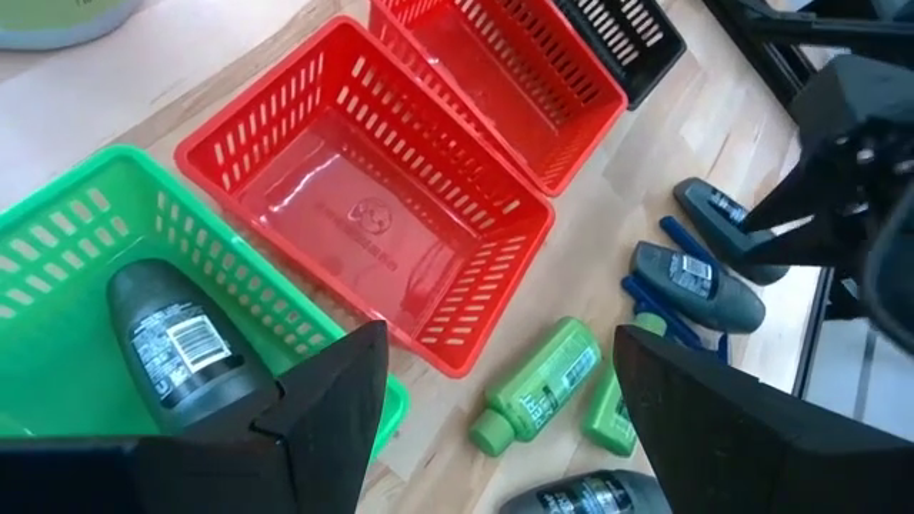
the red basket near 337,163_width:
0.151m
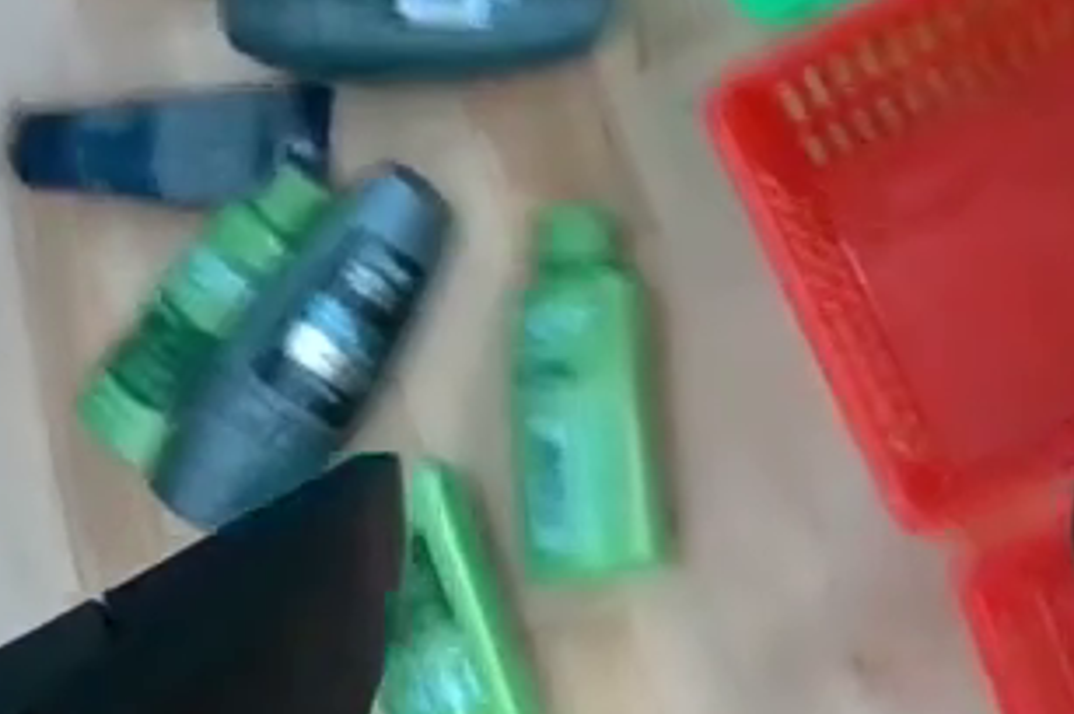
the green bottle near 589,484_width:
0.035m
